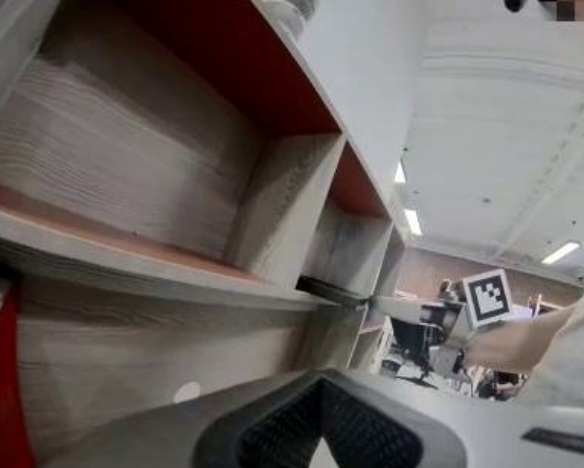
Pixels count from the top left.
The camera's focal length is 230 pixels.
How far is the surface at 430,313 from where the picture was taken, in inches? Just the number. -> 10.1
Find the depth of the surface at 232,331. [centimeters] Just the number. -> 35.4
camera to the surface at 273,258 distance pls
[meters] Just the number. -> 0.267
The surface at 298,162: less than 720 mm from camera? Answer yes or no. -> yes
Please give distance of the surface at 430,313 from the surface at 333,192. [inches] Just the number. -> 12.0
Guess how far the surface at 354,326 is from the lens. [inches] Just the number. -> 18.6
